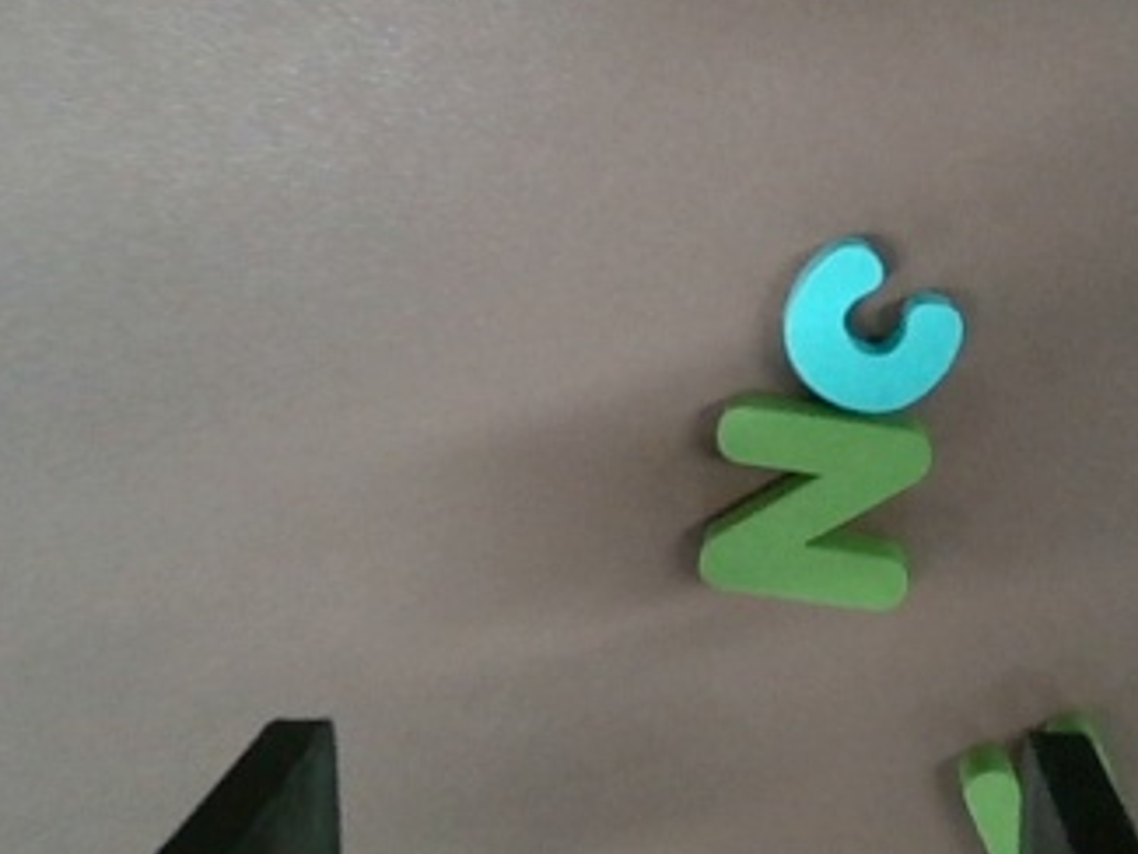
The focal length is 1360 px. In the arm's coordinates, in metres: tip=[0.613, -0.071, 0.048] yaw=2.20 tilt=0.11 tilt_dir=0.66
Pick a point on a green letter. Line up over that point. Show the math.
Green letter: at (779, 544)
Where the gripper would land: (697, 624)
Error right in the image: about 0.013 m
Error up in the image: about 0.016 m
Image right, in the arm's axes = (cos(yaw), sin(yaw)) = (cos(2.20), sin(2.20)) = (-0.589, 0.808)
Image up, in the arm's axes = (-sin(yaw), cos(yaw)) = (-0.808, -0.589)
Move = error right * image right + error up * image up = 0.013 * (-0.589, 0.808) + 0.016 * (-0.808, -0.589) = (-0.021, 0.001) m
Target = tip + move = (0.613, -0.071) + (-0.021, 0.001) = (0.592, -0.070) m
Length of the move = sqrt((-0.021)^2 + 0.001^2) = 0.021 m
Lined up before the move (within 0.02 m)? 0.021 >= 0.02, so no
